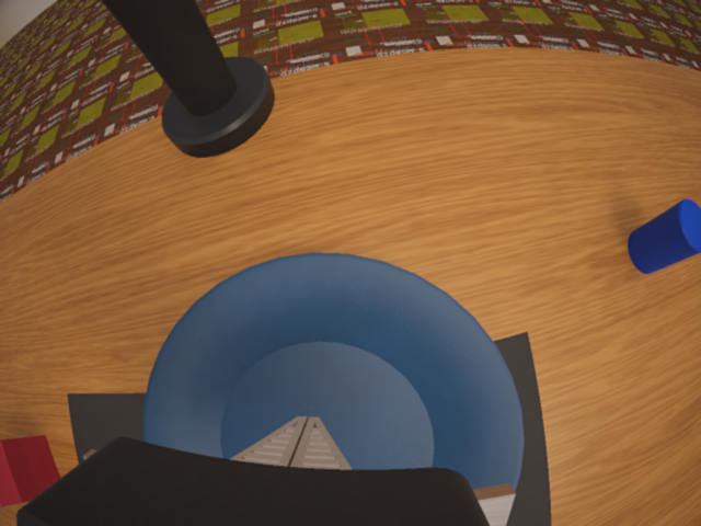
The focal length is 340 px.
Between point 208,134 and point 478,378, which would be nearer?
point 478,378

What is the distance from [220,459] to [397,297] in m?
0.12

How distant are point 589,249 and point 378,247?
139mm

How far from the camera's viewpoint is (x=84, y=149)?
1.20 meters

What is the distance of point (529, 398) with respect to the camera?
0.16m

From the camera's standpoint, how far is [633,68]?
8.75 inches

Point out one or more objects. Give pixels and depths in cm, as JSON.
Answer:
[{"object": "cylinder", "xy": [667, 238], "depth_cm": 13.7}, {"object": "block", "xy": [33, 464], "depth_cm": 14.6}, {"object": "plate", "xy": [338, 368], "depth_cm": 17.3}]

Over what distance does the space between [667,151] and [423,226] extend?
0.25m

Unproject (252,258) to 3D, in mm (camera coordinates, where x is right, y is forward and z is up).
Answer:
(-59, 199, 3)

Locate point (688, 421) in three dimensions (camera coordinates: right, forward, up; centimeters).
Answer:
(24.8, 13.9, -11.6)

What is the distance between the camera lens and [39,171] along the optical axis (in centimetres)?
121.6

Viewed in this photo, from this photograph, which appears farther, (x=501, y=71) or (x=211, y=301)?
(x=501, y=71)

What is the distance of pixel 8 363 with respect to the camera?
19.5 centimetres

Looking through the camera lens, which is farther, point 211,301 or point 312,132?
point 312,132

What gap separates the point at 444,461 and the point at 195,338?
150 mm

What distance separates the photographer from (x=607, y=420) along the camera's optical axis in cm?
15.2

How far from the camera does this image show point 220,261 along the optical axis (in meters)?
0.20

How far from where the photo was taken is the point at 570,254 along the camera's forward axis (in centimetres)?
18.2
